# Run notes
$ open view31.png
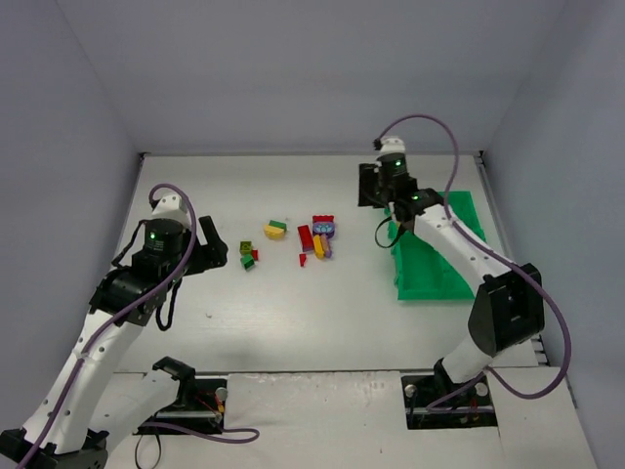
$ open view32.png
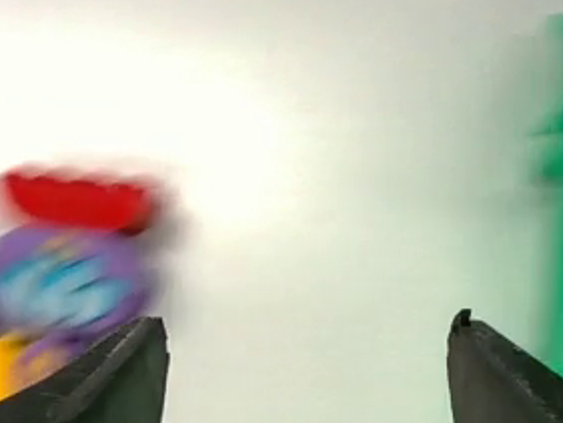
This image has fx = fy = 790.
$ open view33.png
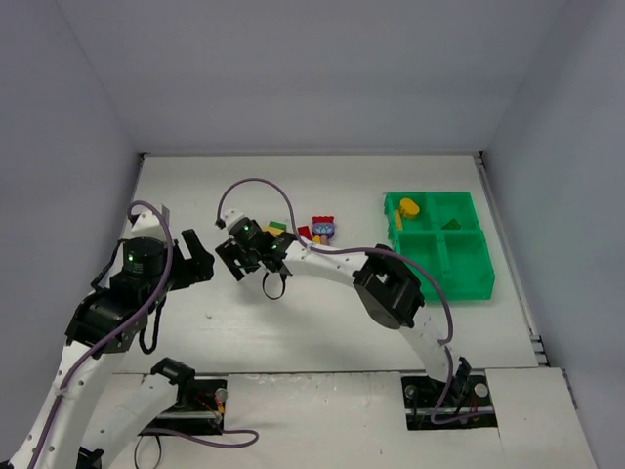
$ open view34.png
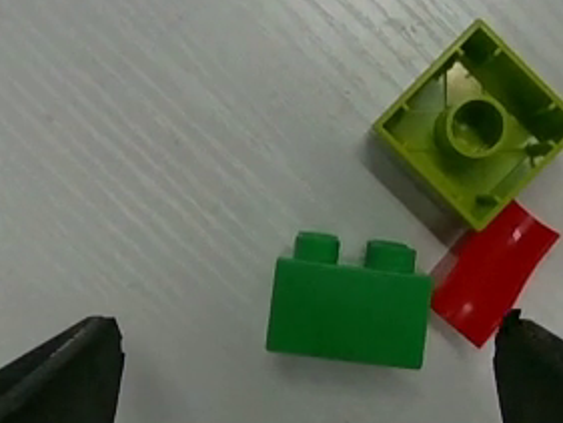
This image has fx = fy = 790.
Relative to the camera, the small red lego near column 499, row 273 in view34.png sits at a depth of 17.3 cm.
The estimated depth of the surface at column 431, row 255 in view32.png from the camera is 32.7 cm.
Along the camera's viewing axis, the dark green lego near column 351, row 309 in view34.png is 15.7 cm out.
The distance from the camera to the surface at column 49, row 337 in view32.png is 30.9 cm.
